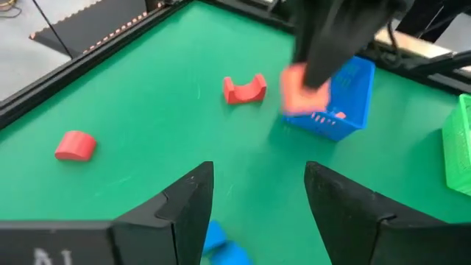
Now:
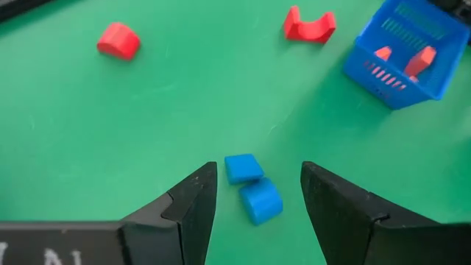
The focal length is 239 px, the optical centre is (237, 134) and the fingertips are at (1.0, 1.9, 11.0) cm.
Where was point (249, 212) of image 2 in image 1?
out of view
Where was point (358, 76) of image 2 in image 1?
[299, 121]
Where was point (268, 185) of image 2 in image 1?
[233, 247]
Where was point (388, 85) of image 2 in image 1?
[322, 123]
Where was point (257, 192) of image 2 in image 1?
[225, 257]
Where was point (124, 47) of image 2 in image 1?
[80, 150]
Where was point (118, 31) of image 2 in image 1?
[72, 138]
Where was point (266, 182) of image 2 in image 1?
[231, 245]
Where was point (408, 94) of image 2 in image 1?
[340, 128]
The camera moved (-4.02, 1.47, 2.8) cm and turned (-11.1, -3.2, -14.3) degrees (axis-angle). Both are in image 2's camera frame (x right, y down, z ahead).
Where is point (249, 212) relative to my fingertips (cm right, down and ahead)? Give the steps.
Match in image 1: out of view, so can't triangulate
Depth ≈ 21.9 cm
Right of the camera = (x − centre x) × depth ÷ focal length = (249 − 237) × 21.9 ÷ 239 = 1.1 cm
Down from the camera = (y − centre y) × depth ÷ focal length = (212 − 134) × 21.9 ÷ 239 = 7.1 cm
From the fingertips = (right, down, depth) − fingertips = (1.1, 7.1, 21.9) − (1.0, 1.9, 11.0) = (0.1, 5.2, 10.9) cm
Would the fingertips close on that exact spot? no
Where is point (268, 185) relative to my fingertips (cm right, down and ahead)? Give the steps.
Match in image 1: (233, 247)
Lens distortion: small
Corrected for the turn = (233, 247) rotated by (11.1, 3.2, 14.3) degrees = (226, 192)
Shift in x = 226 − 268 = -42 px
Pixels from centre = 226 − 237 = -11 px
Depth = (focal length × move right − pixels from centre × move ahead) ÷ shift = (239 × (-4.02) − (-11) × 2.8) ÷ (-42) = (-960.78 − (-30.8)) ÷ (-42) = -929.98 ÷ (-42) = 22.1 cm
Right of the camera = (x − centre x) × depth ÷ focal length = (268 − 237) × 22.1 ÷ 239 = 2.9 cm
Down from the camera = (y − centre y) × depth ÷ focal length = (185 − 134) × 22.1 ÷ 239 = 4.7 cm
From the fingertips = (right, down, depth) − fingertips = (2.9, 4.7, 22.1) − (1.0, 1.9, 11.0) = (1.9, 2.8, 11.1) cm
Would the fingertips close on that exact spot? no
